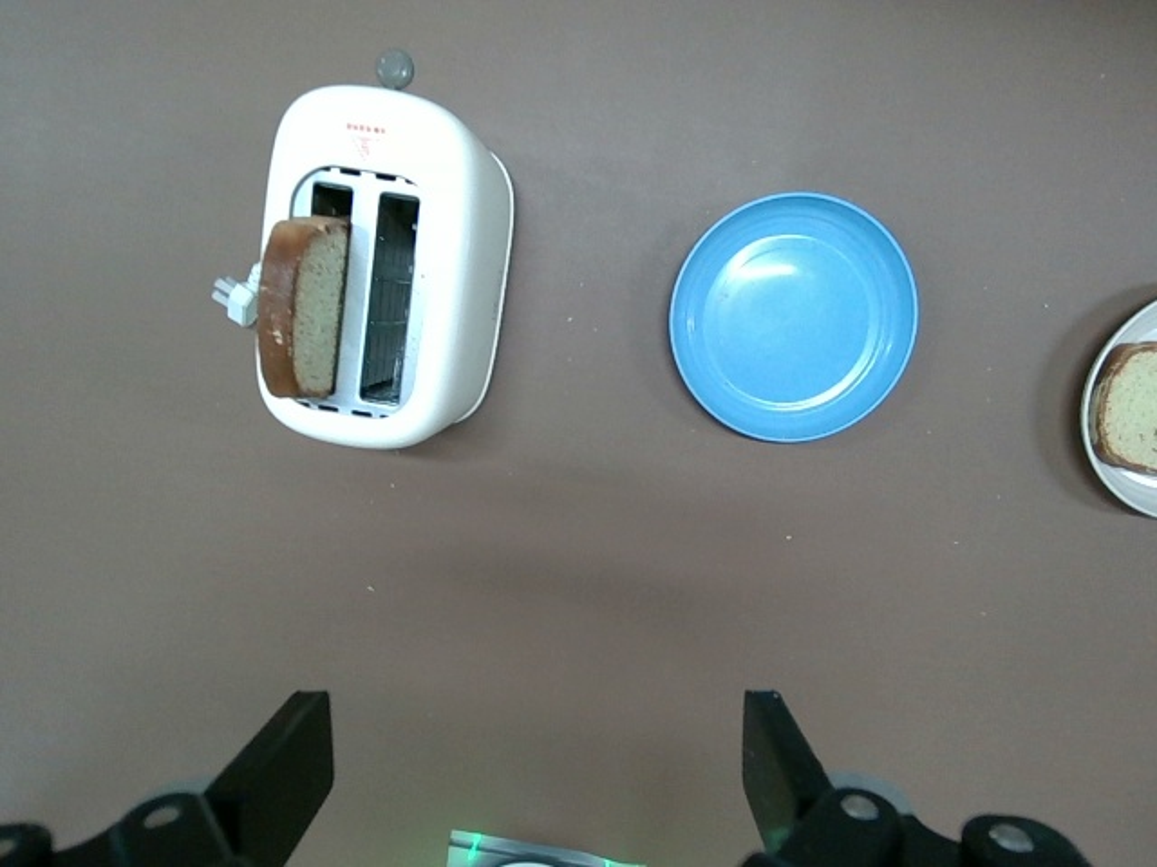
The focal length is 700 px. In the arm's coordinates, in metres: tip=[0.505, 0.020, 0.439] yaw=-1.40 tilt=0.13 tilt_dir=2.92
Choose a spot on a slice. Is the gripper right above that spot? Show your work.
Slice: pixel (302, 266)
Where the gripper would land: (599, 404)
Offset right in the picture ~ -0.152 m
Offset up in the picture ~ 0.112 m
Picture right, in the arm's axes = (cos(yaw), sin(yaw)) = (cos(-1.40), sin(-1.40)) = (0.170, -0.985)
Picture up, in the arm's axes = (-sin(yaw), cos(yaw)) = (0.985, 0.170)
Move = offset right * picture right + offset up * picture up = -0.152 * (0.170, -0.985) + 0.112 * (0.985, 0.170) = (0.084, 0.169) m
Target = tip + move = (0.505, 0.020) + (0.084, 0.169) = (0.589, 0.189) m
Distance to move = sqrt(0.084**2 + 0.169**2) = 0.189 m
Lined up (within 0.02 m)? 0.189 >= 0.02, so no
